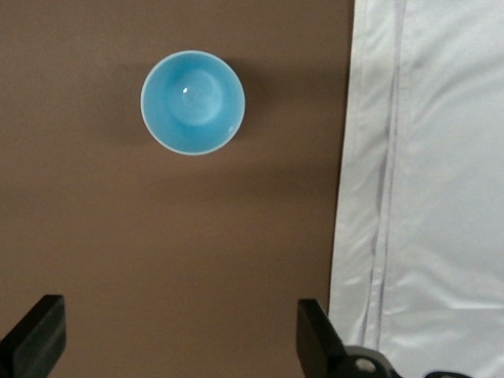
Question: To point directly at the blue cup seen at (x=193, y=102), which way does the arm need to shift in the wrist camera view, upward or downward?
Answer: Up.

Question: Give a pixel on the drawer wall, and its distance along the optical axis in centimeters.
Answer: I can't find the drawer wall in this picture.

